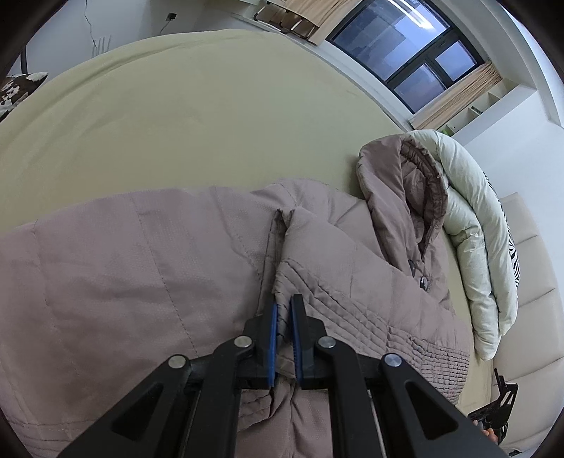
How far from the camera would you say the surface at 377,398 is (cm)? 5.8 cm
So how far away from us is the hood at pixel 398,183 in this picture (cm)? 28.8 cm
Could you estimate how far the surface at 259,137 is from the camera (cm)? 25.5 cm
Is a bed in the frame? yes
